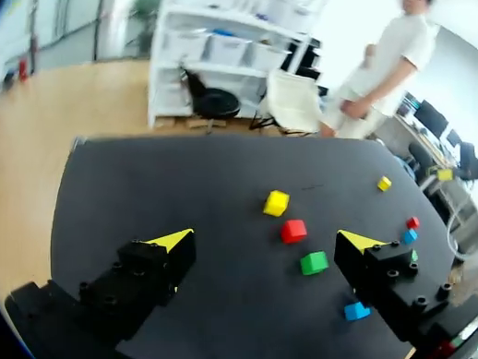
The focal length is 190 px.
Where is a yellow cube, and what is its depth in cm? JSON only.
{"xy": [277, 203], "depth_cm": 33.9}
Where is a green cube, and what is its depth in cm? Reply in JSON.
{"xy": [314, 263], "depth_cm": 27.2}
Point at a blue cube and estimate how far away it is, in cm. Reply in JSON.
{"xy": [354, 312], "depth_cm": 22.1}
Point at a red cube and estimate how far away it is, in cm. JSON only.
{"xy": [293, 232], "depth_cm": 30.5}
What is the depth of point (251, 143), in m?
0.484
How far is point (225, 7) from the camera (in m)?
1.159
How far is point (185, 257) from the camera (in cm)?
9.1
